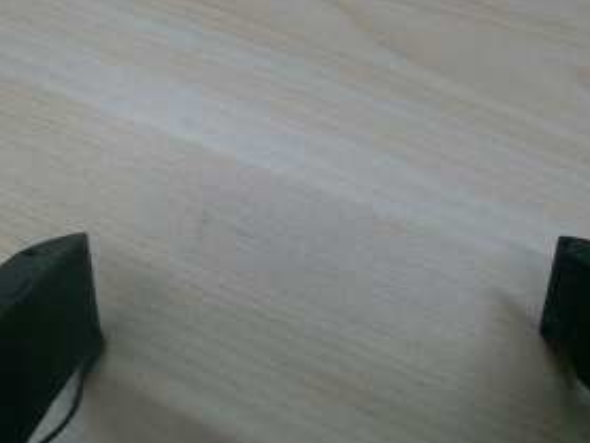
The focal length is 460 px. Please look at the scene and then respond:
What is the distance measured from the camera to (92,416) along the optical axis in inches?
3.96

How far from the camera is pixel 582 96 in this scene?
14.3 centimetres

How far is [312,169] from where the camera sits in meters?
0.129

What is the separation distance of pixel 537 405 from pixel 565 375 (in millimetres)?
10

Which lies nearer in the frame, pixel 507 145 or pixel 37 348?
pixel 37 348

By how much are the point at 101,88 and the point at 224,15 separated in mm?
47

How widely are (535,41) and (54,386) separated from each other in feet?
0.542

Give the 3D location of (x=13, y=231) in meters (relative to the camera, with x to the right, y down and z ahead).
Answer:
(-0.073, 0.003, 0.118)

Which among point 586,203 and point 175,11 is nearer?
point 586,203

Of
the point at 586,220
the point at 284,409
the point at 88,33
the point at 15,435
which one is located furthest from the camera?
the point at 88,33

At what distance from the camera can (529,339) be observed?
4.37 inches

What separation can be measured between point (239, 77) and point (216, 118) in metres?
0.016

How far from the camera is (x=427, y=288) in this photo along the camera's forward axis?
0.382 feet

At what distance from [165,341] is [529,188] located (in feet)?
0.340

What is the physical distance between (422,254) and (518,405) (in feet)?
0.131

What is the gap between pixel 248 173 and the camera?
0.128 meters

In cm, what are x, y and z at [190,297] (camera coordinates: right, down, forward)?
(-2.6, 1.9, 11.3)

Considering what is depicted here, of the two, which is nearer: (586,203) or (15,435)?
(15,435)

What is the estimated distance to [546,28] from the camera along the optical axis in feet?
0.509

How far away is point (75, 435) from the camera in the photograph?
3.87 inches

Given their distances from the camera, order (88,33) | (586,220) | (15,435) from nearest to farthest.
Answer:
(15,435) < (586,220) < (88,33)

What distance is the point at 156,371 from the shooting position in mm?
104

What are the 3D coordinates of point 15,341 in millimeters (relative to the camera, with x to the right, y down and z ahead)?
(-38, 16, 61)
